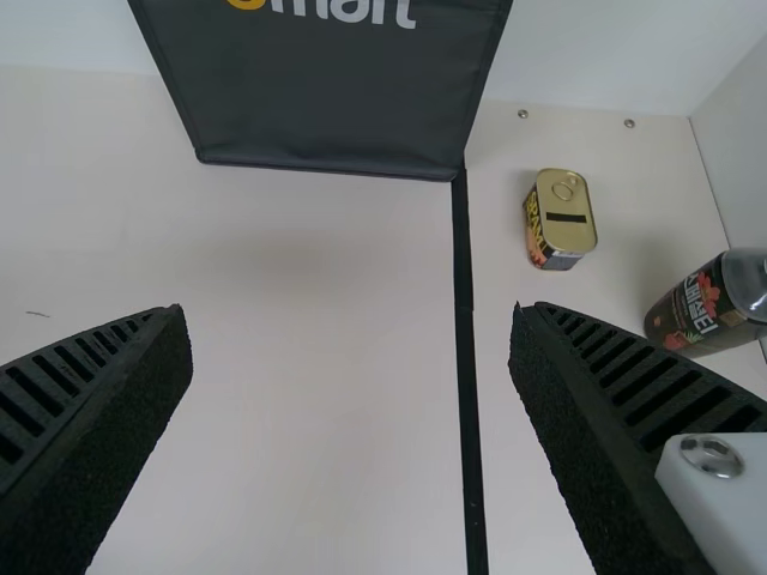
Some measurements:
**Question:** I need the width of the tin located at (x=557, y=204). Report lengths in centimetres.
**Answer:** 6.5

